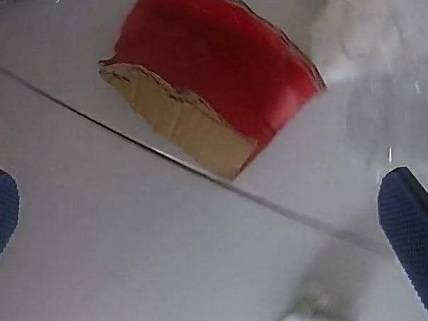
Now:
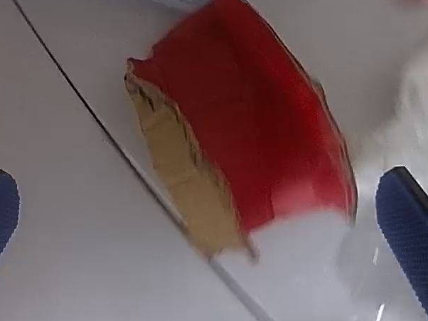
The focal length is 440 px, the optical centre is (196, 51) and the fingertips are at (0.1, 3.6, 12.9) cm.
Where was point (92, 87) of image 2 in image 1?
[78, 95]
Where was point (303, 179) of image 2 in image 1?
[282, 90]
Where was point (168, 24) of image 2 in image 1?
[119, 25]
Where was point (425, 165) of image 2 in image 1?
[376, 29]
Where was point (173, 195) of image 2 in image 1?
[177, 142]
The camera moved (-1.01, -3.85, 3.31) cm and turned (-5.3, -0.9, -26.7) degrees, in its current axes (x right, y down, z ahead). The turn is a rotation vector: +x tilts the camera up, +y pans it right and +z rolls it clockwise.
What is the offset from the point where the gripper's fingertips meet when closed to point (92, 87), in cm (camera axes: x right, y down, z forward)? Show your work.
Same point in image 1: (78, 95)
Lens distortion: small
Without the rotation = (78, 95) rotated by (5.3, 0.9, 26.7) degrees = (87, 0)
Parallax in y = 0 - 87 = -87 px
Pixels from centre = 0 - 51 = -51 px
Depth = (focal length × move down - pixels from centre × move ahead) / parallax = (440 × (-3.85) - (-51) × 3.31) / (-87) = (-1694 - (-168.81)) / (-87) = -1525.19 / (-87) = 17.5 cm
Right of the camera = (x - centre x) × depth / focal length = (92 - 196) × 17.5 / 440 = -4.1 cm
Down from the camera = (y - centre y) × depth / focal length = (87 - 51) × 17.5 / 440 = 1.4 cm
From the fingertips = (right, down, depth) - fingertips = (-4.1, 1.4, 17.5) - (0.1, 3.6, 12.9) = (-4.2, -2.2, 4.6) cm
Would closing now pinch that exact spot? no
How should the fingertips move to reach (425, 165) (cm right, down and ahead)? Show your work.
Same point in image 1: (376, 29)
Lens distortion: too large to triangulate
Estimated depth ≈ 17.8 cm
Right of the camera ≈ 10.6 cm
Down from the camera ≈ 5.3 cm
From the fingertips = (right, down, depth) - fingertips = (10.6, 5.3, 17.8) - (0.1, 3.6, 12.9) = (10.5, 1.7, 4.9) cm
Would closing now pinch that exact spot? no
